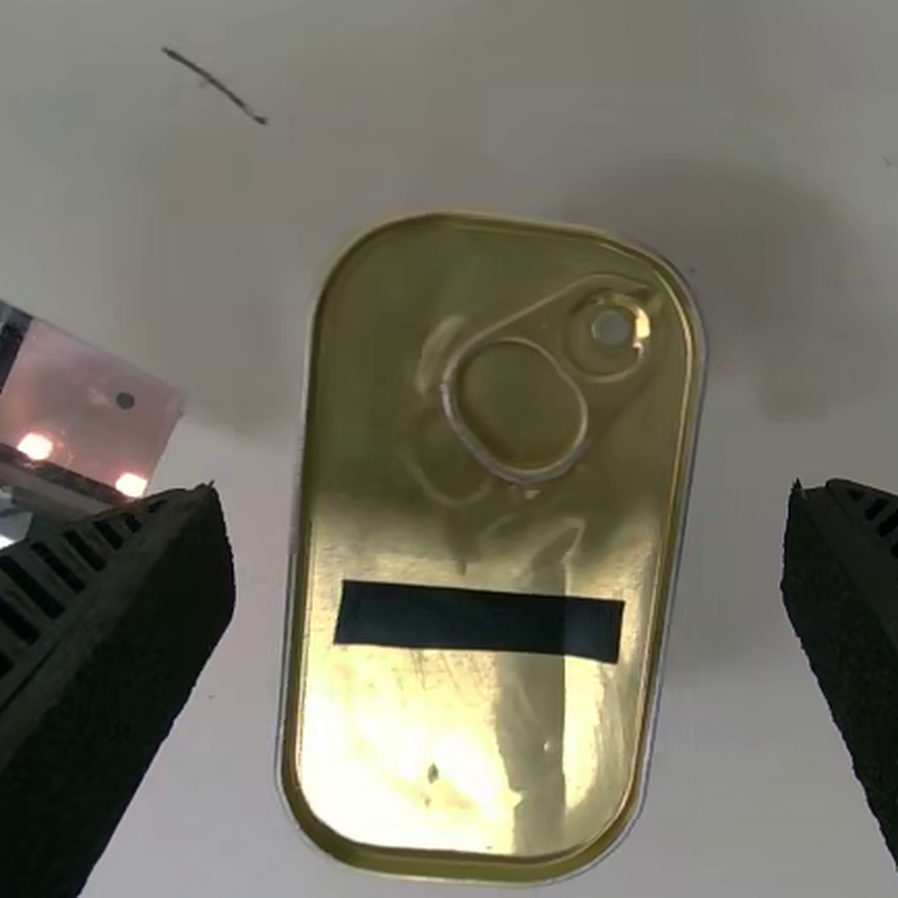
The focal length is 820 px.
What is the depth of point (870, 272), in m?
0.165
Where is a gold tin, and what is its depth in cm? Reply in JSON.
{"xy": [433, 760], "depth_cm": 12.4}
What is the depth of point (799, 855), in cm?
18.5
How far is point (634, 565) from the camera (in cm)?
12.3
